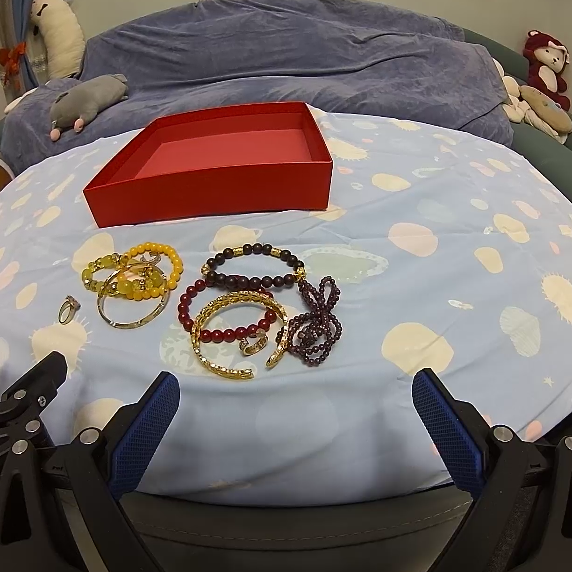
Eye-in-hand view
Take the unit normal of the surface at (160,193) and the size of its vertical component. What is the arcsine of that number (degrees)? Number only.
1
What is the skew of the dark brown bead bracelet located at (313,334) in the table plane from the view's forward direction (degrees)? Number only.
6
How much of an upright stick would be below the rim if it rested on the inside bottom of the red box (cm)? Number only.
4.7
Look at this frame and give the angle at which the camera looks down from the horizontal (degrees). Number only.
49
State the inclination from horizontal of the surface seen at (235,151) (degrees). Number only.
1
